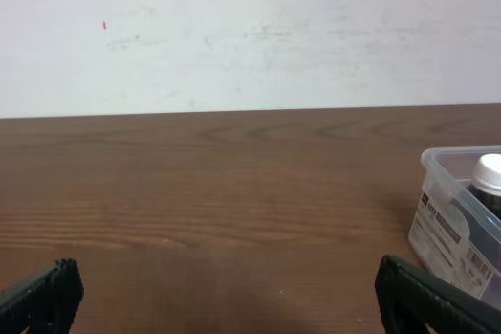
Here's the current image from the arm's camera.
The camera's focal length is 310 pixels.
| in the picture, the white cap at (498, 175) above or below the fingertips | Above |
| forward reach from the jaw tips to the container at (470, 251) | 11 cm |
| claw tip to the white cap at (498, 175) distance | 24 cm |
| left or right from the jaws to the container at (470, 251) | Right |
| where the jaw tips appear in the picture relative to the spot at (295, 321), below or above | Above |
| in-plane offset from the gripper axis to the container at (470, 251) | 19 cm to the right, then 9 cm down |
